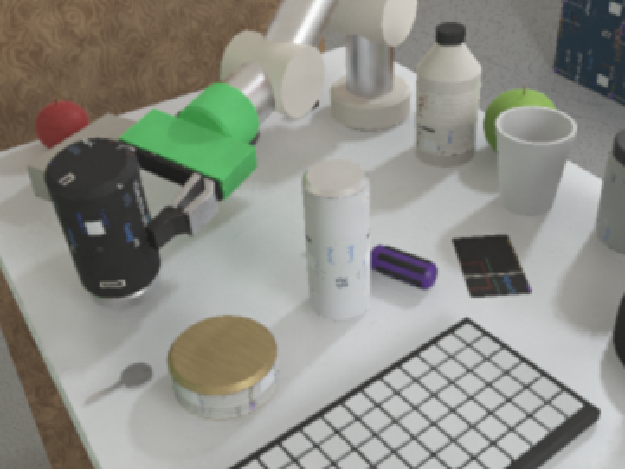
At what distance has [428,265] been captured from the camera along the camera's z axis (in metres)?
0.713

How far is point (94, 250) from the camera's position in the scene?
2.155 feet

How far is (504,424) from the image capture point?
585mm

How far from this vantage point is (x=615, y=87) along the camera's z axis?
103.59 inches

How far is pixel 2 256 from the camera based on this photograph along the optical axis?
2.606ft

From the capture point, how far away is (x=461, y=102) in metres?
0.839

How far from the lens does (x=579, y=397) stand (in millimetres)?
603

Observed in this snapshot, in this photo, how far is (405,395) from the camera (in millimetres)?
607

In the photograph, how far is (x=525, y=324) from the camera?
0.686 m
